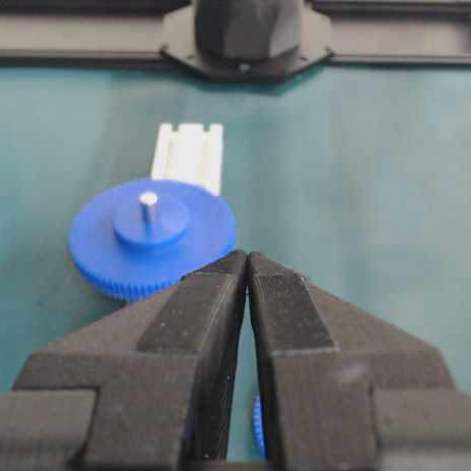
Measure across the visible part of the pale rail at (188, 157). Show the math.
Real size ≈ 6.3 cm
Edge pixels: (154, 155), (221, 159)
Apparent size = √((221 − 154)² + (159 − 155)²) = 67 px
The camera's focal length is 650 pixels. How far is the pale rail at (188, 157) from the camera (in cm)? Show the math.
Depth = focal length × real size / apparent size = 650 × 6.3 / 67 = 61.1 cm
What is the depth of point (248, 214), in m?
0.574
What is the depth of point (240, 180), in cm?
61.4
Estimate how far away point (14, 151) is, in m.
0.654
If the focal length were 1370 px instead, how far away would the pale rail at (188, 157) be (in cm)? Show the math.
Depth = focal length × real size / apparent size = 1370 × 6.3 / 67 = 128.8 cm
